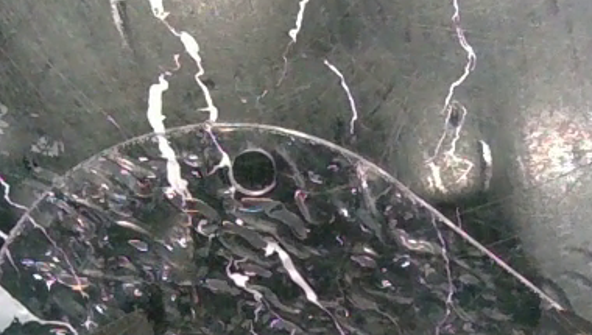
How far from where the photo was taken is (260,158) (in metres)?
0.144

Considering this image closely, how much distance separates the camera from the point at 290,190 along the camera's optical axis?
0.146 meters

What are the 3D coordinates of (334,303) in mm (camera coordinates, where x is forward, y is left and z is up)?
(152, -9, -31)

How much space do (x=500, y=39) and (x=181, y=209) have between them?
7.5 cm

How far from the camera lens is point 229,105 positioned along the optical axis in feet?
0.465

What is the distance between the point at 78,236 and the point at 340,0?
0.075 m

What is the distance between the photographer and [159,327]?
156mm

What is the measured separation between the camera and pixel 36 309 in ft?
0.514

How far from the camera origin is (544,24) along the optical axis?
13.4 centimetres

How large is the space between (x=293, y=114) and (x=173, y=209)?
33mm

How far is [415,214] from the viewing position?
0.477 feet

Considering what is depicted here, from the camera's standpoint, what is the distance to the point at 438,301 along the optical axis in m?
0.150

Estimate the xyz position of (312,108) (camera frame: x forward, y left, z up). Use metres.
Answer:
(0.141, -0.004, 0.012)

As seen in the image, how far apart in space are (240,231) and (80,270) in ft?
0.122

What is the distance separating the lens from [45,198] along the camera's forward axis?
0.490 feet

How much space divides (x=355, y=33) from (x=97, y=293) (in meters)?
0.081

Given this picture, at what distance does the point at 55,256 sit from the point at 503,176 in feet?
0.327

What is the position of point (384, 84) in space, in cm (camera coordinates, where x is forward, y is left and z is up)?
(13.9, -1.8, 1.7)
